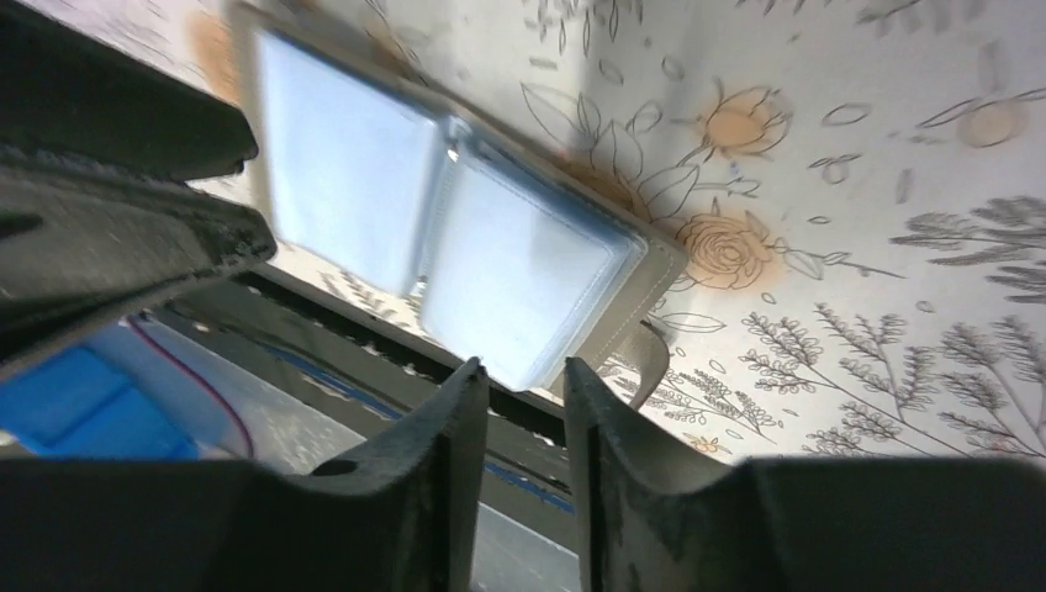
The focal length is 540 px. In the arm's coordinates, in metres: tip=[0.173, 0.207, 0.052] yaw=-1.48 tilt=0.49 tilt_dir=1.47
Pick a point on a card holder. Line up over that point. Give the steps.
Card holder: pixel (401, 190)
Going straight down, the gripper lands at: (577, 289)
Gap right in the image: about -0.067 m
Gap up in the image: about 0.018 m
Image right, in the arm's axes = (cos(yaw), sin(yaw)) = (cos(-1.48), sin(-1.48)) = (0.091, -0.996)
Image up, in the arm's axes = (-sin(yaw), cos(yaw)) = (0.996, 0.091)
Move = gap right * image right + gap up * image up = -0.067 * (0.091, -0.996) + 0.018 * (0.996, 0.091) = (0.012, 0.068) m
Goal = tip + move = (0.173, 0.207) + (0.012, 0.068) = (0.185, 0.275) m
Length of the move = sqrt(0.012^2 + 0.068^2) = 0.069 m
Already lined up (within 0.02 m)? 0.069 >= 0.02, so no
